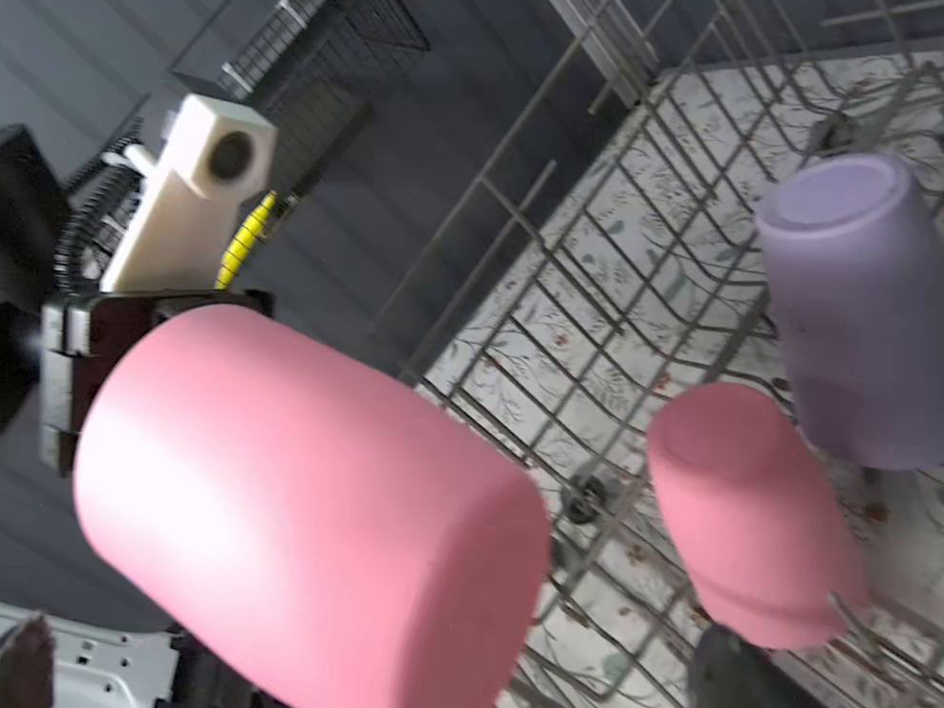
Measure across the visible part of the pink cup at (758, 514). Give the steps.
True span ≈ 7.0 cm
Edges: (679, 552), (828, 483)
Apparent span = sqrt((828 - 679)^2 + (552 - 483)^2) = 164 px
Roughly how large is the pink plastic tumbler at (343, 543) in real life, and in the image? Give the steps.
True span ≈ 11.4 cm
Edges: (104, 384), (515, 658)
Apparent span = sqrt((515 - 104)^2 + (658 - 384)^2) = 494 px
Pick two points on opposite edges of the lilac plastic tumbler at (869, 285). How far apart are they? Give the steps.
True span ≈ 14.1 cm
Edges: (837, 158), (915, 467)
Apparent span = sqrt((915 - 837)^2 + (467 - 158)^2) = 319 px
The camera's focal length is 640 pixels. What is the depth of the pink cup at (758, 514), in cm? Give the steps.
Distance = focal length * true span / apparent span = 640 * 7.0 / 164 = 27.3 cm
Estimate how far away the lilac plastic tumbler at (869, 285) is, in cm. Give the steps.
Distance = focal length * true span / apparent span = 640 * 14.1 / 319 = 28.3 cm
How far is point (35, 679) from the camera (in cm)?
8.2
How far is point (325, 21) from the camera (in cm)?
71.0
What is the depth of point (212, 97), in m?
0.24
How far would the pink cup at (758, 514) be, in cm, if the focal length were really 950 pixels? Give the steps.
Distance = focal length * true span / apparent span = 950 * 7.0 / 164 = 40.5 cm
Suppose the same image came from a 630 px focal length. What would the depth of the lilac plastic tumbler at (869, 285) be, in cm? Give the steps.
Distance = focal length * true span / apparent span = 630 * 14.1 / 319 = 27.8 cm
